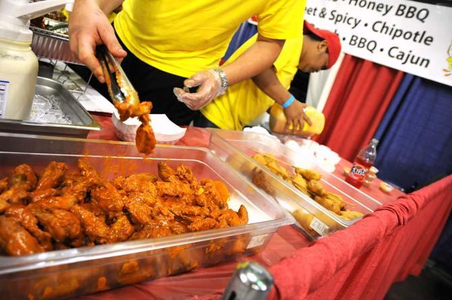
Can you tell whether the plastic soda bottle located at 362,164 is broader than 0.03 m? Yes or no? Yes
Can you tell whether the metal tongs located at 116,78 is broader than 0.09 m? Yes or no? No
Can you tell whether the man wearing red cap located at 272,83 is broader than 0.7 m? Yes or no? No
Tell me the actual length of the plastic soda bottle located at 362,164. 0.20 m
